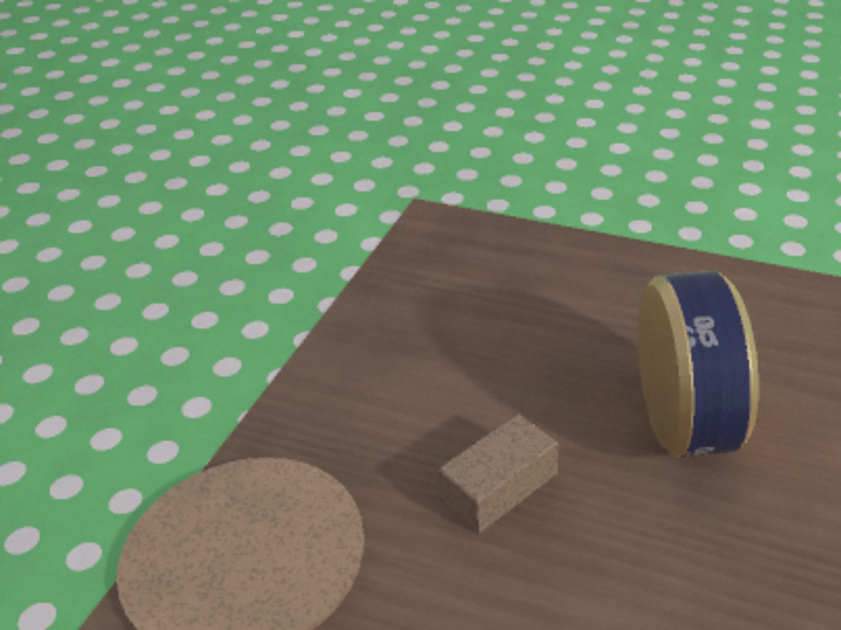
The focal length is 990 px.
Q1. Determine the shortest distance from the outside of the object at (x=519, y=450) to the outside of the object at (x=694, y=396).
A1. 50 mm

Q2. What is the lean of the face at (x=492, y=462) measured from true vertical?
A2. 90 degrees

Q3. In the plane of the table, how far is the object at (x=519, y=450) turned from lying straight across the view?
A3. 40 degrees

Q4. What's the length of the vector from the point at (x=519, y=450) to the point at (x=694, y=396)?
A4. 84 mm

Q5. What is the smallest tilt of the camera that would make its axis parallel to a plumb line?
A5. 51 degrees

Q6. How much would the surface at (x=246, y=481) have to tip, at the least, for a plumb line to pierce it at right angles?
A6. 0 degrees

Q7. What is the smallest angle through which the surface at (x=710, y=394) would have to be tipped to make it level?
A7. 66 degrees

